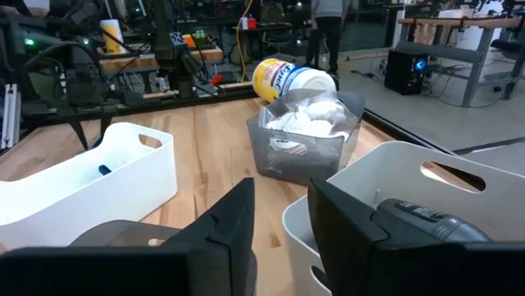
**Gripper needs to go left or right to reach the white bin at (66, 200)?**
left

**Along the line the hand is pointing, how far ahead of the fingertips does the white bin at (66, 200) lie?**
4.7 in

